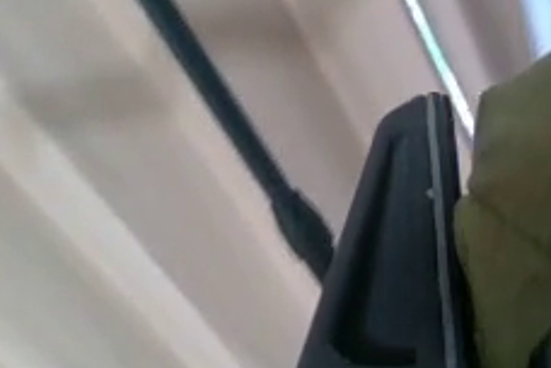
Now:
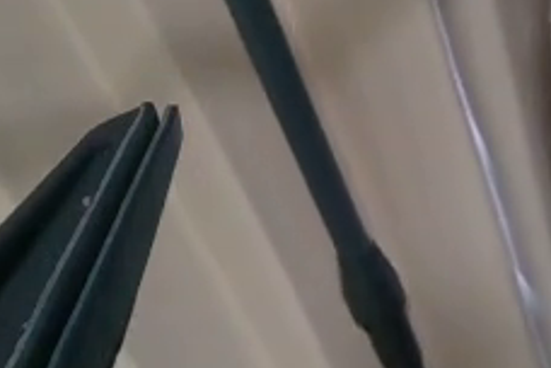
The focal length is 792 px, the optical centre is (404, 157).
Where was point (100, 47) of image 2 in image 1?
[119, 23]
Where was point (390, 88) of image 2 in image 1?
[369, 47]
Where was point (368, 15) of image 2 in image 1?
out of view
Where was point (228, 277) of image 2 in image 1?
[248, 208]
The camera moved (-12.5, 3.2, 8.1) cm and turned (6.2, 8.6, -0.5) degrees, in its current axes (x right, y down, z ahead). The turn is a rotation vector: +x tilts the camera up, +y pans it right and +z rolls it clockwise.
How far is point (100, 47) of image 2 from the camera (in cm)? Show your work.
In image 1: (119, 23)
Lens distortion: small
Corrected for the turn = (119, 23) rotated by (-6.2, -8.6, 0.5) degrees = (-18, 101)
Shift in x = -18 - 100 = -118 px
Pixels from centre = -18 - 404 = -422 px
Depth = (focal length × move right - pixels from centre × move ahead) / shift = (792 × (-12.5) - (-422) × 8.1) / (-118) = (-9900 - (-3418.2)) / (-118) = -6481.8 / (-118) = 54.9 cm
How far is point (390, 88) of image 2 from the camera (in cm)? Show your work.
In image 1: (369, 47)
Lens distortion: small
Corrected for the turn = (369, 47) rotated by (-6.2, -8.6, 0.5) degrees = (250, 132)
Shift in x = 250 - 390 = -140 px
Pixels from centre = 250 - 404 = -154 px
Depth = (focal length × move right - pixels from centre × move ahead) / shift = (792 × (-12.5) - (-154) × 8.1) / (-140) = (-9900 - (-1247.4)) / (-140) = -8652.6 / (-140) = 61.8 cm
